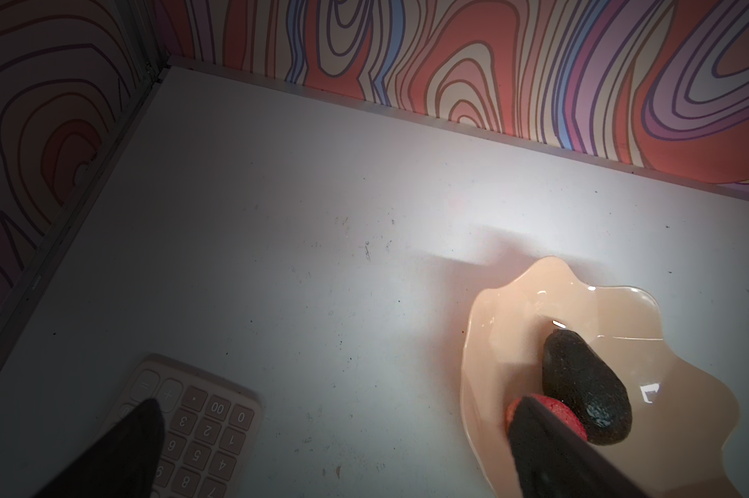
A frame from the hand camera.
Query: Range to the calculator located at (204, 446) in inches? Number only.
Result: 11.2
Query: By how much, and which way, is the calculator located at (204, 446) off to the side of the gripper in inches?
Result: 4.1 to the left
